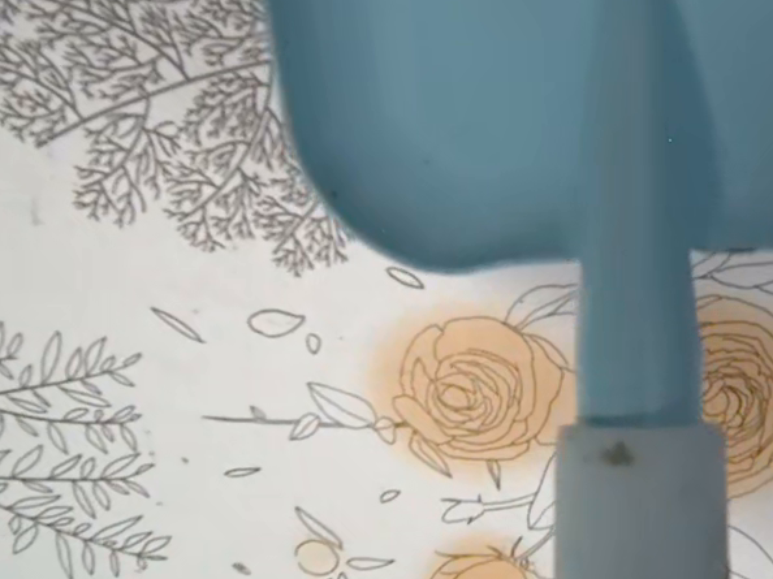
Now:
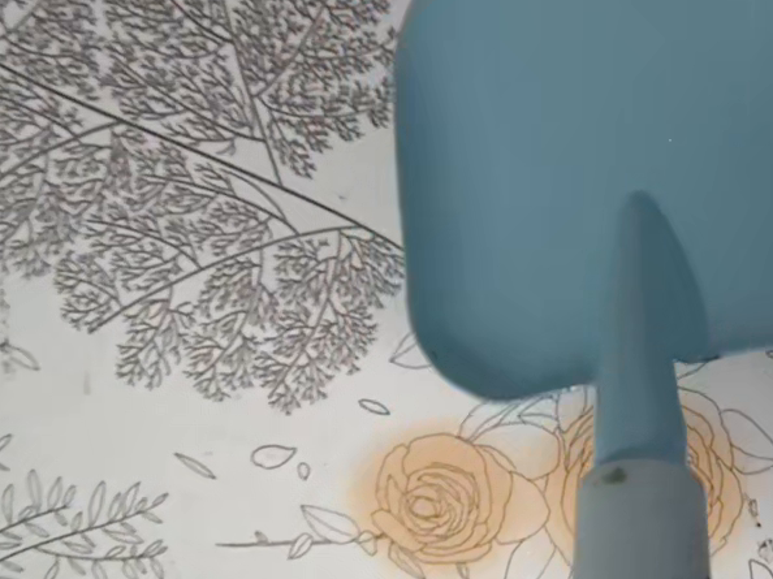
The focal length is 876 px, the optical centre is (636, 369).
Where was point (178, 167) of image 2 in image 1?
out of view
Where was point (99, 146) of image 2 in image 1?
out of view
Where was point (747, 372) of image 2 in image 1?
out of view
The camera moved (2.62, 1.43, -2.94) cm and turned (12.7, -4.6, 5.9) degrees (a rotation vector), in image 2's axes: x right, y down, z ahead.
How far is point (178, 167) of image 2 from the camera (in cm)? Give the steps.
Same point in image 1: out of view, so can't triangulate
Depth ≈ 16.1 cm
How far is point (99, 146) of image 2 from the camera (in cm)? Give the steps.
Same point in image 1: out of view, so can't triangulate
Depth ≈ 15.9 cm
